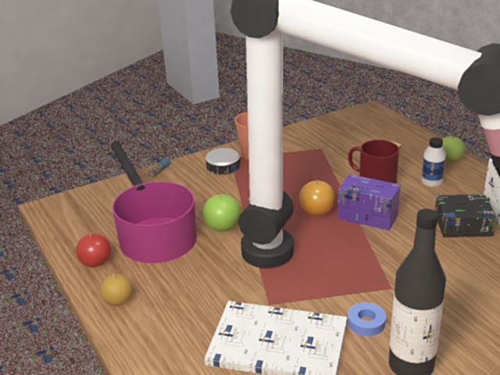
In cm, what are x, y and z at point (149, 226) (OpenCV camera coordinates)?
(-19.8, 7.8, 141.9)

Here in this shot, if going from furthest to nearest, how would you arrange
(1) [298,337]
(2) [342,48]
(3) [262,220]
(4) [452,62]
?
(3) [262,220] > (1) [298,337] > (2) [342,48] > (4) [452,62]

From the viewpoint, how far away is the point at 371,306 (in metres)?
1.303

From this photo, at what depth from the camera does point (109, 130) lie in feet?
11.682

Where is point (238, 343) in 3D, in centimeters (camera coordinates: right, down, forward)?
(-2.0, 26.9, 124.2)

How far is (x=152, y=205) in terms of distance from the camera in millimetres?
1587

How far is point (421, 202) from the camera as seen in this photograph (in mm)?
1623

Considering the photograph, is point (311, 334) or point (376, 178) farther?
point (376, 178)

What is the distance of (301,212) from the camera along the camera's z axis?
5.268 ft

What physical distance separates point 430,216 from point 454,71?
0.734ft

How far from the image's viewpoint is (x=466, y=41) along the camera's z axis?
3737mm

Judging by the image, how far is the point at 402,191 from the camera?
1665mm

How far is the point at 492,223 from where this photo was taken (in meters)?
1.484

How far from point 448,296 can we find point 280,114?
46.5 centimetres

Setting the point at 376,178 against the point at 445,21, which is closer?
the point at 376,178

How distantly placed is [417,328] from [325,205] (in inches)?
19.02

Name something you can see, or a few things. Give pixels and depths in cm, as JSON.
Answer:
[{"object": "pot", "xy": [153, 211], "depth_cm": 159.5}]

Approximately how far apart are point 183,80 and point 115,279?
256.9cm
